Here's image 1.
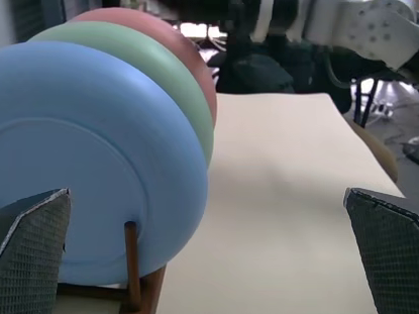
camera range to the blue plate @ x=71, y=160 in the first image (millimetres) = 234
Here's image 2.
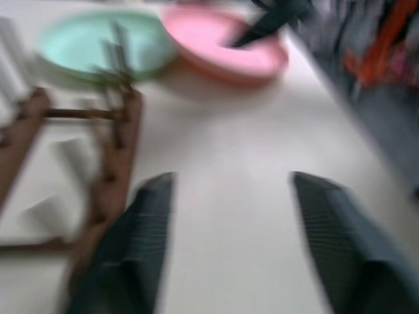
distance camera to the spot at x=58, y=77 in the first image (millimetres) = 214
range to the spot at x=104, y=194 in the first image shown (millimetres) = 245
